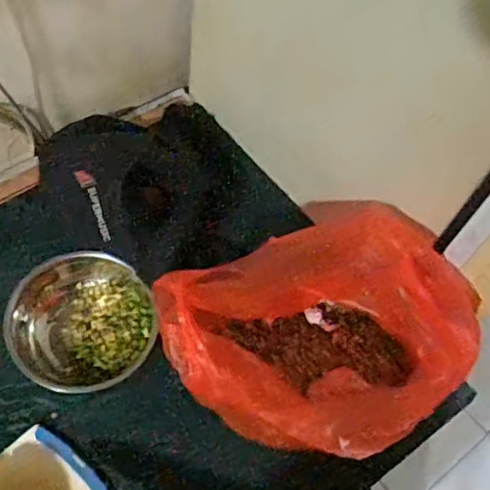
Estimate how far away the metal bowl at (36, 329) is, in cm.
72.9
